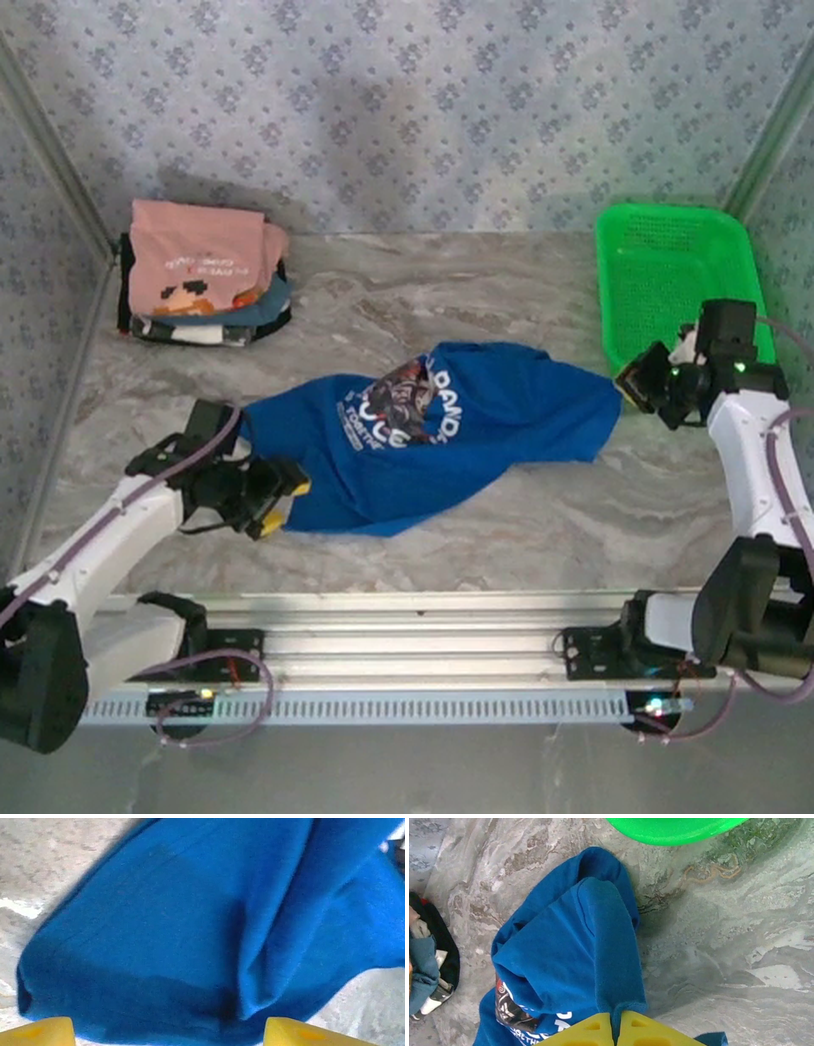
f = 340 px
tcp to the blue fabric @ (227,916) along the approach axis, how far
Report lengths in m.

0.080

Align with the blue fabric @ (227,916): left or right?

right

